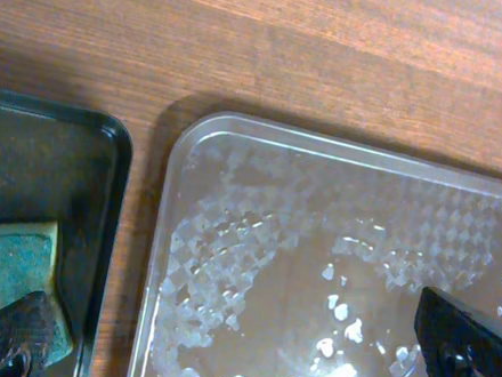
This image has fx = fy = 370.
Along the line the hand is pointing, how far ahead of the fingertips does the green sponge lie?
11.2 cm
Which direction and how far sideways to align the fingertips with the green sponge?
left: 14.3 cm
